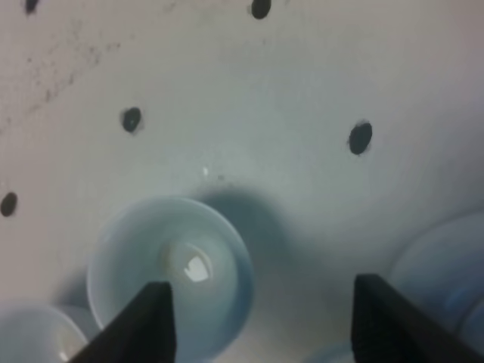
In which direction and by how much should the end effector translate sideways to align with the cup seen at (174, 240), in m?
0.031 m to the left
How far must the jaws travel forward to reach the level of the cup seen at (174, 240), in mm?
60 mm
